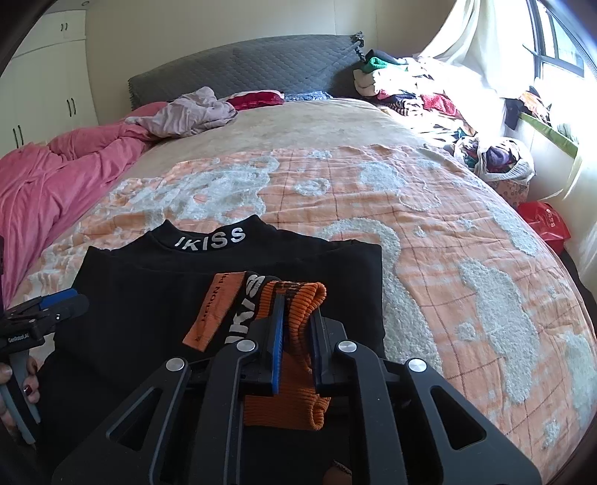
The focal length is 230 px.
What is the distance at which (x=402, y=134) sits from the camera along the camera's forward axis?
2.105ft

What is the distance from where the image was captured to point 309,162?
0.473 m

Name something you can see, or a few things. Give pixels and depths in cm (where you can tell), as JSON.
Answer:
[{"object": "grey headboard", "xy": [243, 67], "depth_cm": 145.0}, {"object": "full bag", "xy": [496, 157]}, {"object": "crumpled beige garment", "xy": [190, 111], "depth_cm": 86.9}, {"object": "pink duvet", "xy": [56, 179]}, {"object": "red bag", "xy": [544, 220]}, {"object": "ribbed orange cuff", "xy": [294, 373], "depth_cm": 9.2}]

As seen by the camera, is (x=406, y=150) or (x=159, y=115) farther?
(x=159, y=115)

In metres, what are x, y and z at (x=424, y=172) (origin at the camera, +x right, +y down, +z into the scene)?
(0.265, -0.150, 0.407)

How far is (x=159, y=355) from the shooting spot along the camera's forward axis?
0.151 meters

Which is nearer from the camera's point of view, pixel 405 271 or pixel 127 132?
pixel 405 271

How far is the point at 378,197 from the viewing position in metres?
0.333

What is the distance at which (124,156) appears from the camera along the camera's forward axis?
2.225ft

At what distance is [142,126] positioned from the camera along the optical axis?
0.811 meters

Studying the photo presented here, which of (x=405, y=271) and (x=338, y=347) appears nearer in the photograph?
(x=338, y=347)

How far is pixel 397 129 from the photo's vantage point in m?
0.689

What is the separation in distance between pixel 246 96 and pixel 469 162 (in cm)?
153.3

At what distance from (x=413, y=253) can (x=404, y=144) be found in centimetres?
46.7

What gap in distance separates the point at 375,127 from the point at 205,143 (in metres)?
0.616

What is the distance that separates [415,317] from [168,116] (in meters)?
1.192

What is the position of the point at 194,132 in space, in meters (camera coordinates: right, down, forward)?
(-0.489, -0.540, 0.926)

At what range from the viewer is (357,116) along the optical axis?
0.887m
